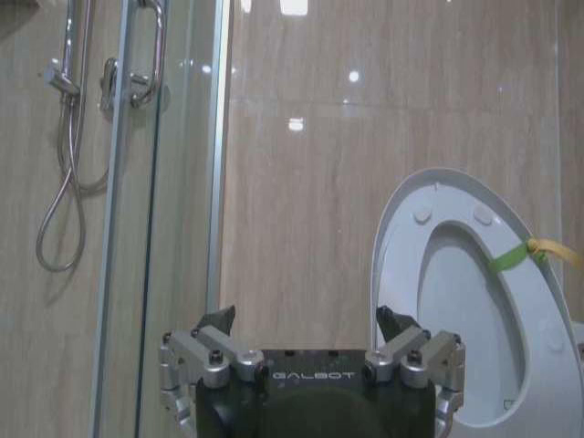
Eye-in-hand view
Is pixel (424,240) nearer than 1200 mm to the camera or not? yes
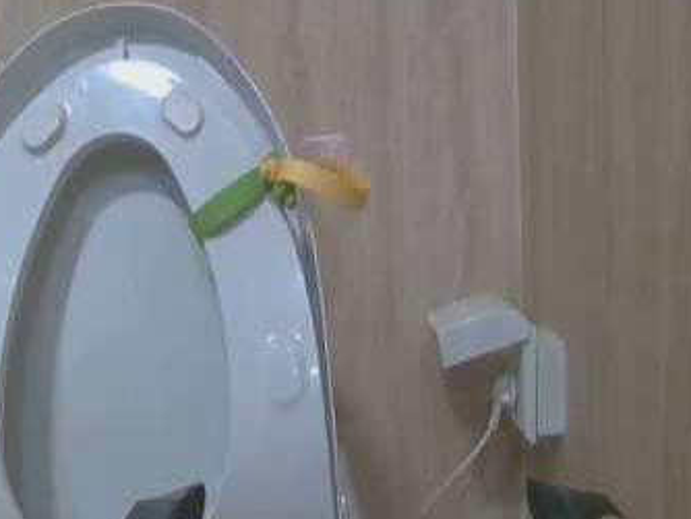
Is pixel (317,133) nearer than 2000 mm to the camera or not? yes
